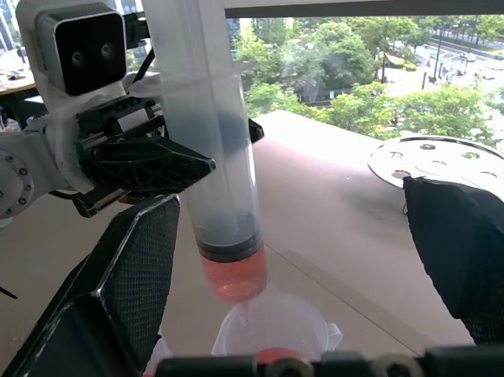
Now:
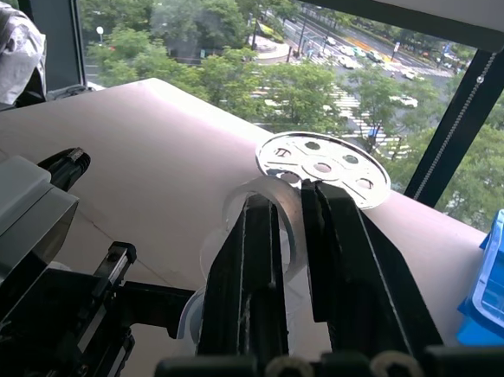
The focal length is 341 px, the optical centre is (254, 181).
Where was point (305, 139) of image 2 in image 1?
[420, 142]
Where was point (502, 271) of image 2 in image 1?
out of view
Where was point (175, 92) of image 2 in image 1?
[299, 122]
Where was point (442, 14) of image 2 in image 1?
out of view
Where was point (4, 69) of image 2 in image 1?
hidden
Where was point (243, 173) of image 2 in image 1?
[361, 178]
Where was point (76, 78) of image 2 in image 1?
hidden
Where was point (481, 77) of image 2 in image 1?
out of view
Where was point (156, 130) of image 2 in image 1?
[281, 151]
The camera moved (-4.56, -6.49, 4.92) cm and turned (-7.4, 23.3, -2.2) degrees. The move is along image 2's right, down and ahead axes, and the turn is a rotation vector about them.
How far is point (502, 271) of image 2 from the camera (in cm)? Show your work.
Match in image 1: out of view, so can't triangulate
Estimated depth ≈ 43.1 cm
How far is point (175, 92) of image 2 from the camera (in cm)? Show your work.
Match in image 1: (299, 122)
Lens distortion: small
With the camera's turn undone = (299, 122) rotated by (7.4, -23.3, 2.2) degrees = (160, 71)
Shift in y = 71 - 92 = -21 px
Pixels from centre = 71 - 181 = -110 px
Depth = (focal length * move down - pixels from centre * move ahead) / shift = (341 * (-6.49) - (-110) * 4.92) / (-21) = (-2213.09 - (-541.2)) / (-21) = -1671.89 / (-21) = 79.6 cm
